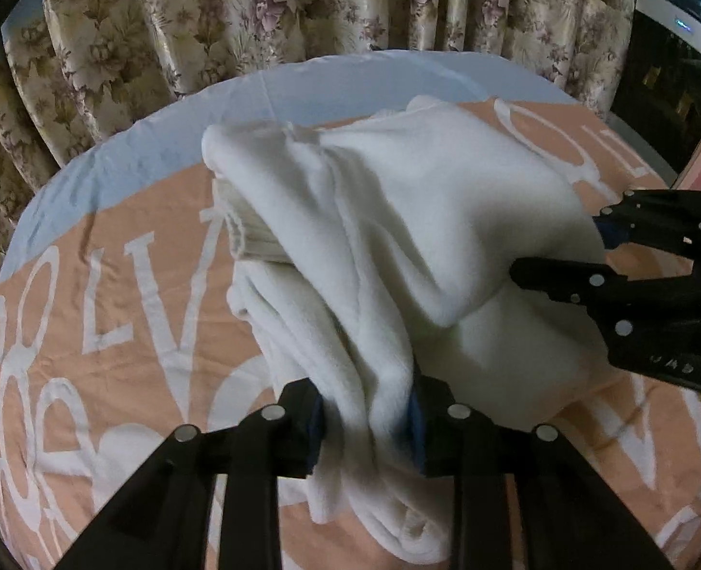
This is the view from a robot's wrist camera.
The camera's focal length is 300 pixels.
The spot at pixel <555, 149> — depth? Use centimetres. 24.4
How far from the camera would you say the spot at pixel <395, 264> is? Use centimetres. 11.5
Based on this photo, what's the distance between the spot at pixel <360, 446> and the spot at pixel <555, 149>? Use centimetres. 34.0
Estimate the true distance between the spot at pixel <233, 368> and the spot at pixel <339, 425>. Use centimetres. 8.6
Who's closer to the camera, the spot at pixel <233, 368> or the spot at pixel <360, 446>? spot at pixel <360, 446>
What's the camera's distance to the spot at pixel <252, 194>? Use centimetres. 11.0
